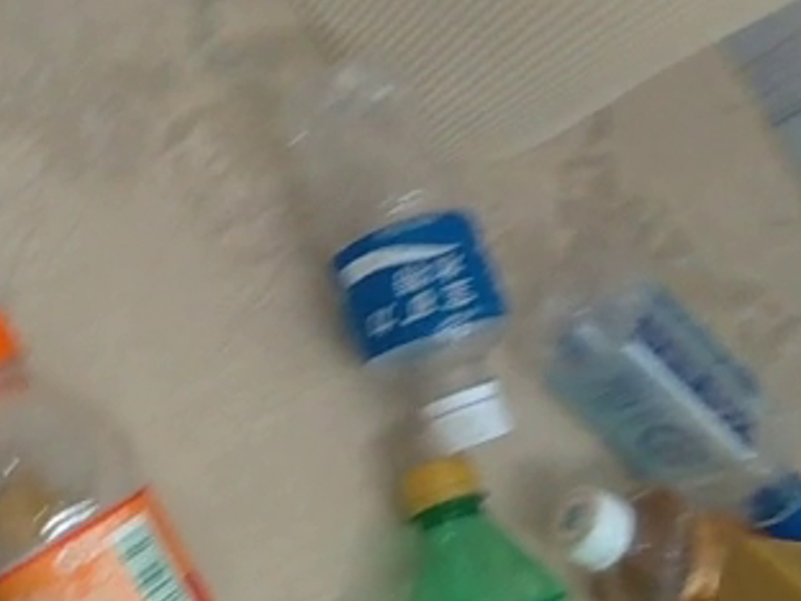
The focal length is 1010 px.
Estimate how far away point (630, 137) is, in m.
0.577
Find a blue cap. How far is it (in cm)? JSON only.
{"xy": [789, 509], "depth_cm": 45.9}
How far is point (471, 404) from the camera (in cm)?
38.8
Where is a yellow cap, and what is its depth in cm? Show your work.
Location: (445, 479)
Edges: (403, 494), (476, 470)
Size in the image = √((476 − 403)² + (494 − 470)²) = 77 px
Physical size ≈ 3.0 cm
Distance = focal length × physical size / size in the image = 1010 × 3.0 / 77 = 39.4 cm
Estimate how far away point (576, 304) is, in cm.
45.2
